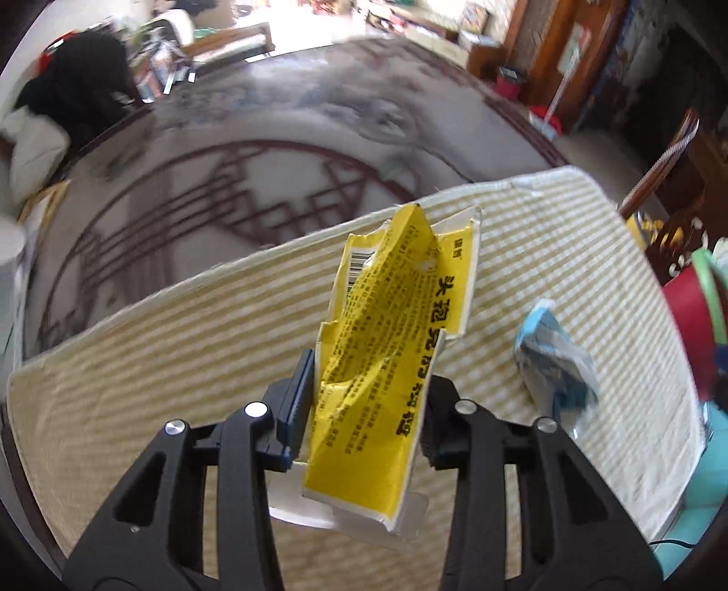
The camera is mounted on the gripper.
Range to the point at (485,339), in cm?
About 16.2 centimetres
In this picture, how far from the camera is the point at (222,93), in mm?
About 283 millimetres
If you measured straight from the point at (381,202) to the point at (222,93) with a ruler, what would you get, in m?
About 0.300 metres
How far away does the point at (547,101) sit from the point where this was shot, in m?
About 1.482 metres
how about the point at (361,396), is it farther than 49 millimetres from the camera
Yes
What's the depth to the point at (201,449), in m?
About 0.063 metres
